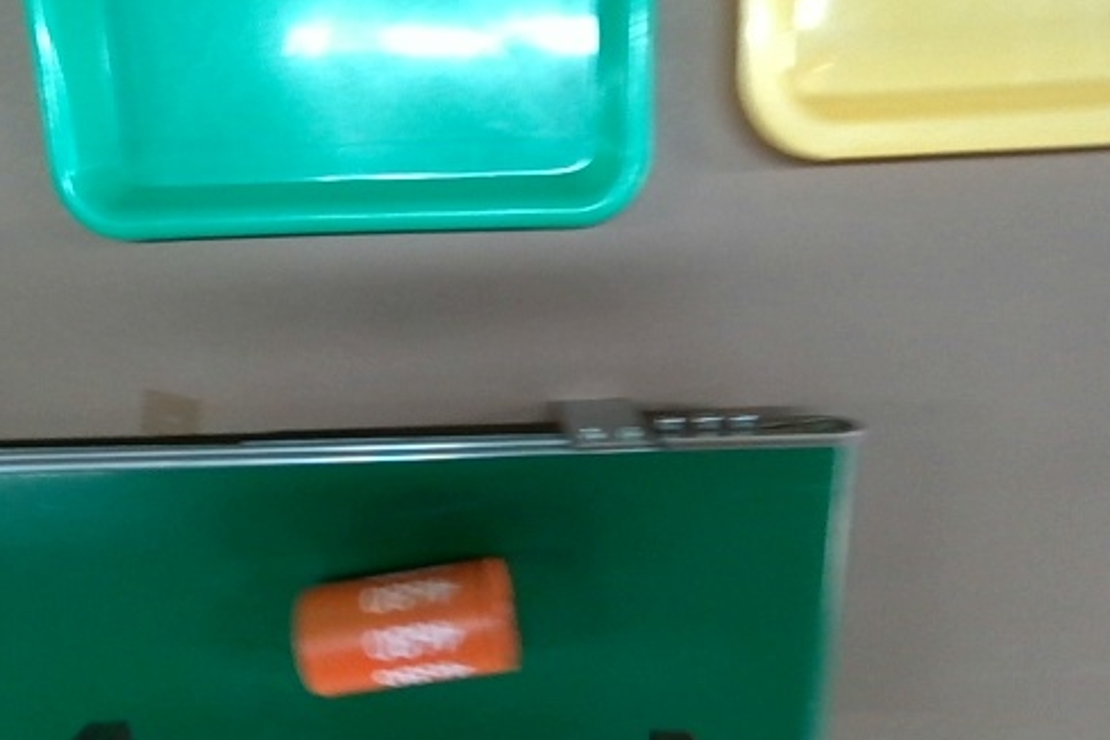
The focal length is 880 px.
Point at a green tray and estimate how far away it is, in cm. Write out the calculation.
Position in the image: (271, 55)
Edge pixels: (37, 62), (650, 62)
Size in pixels = 650 - 37 = 613 px
True size: about 24.8 cm
Depth = focal length * true size / size in pixels = 880 * 24.8 / 613 = 35.6 cm
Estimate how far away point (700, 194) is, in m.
0.381
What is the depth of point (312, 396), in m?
0.419
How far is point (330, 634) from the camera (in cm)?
35.0
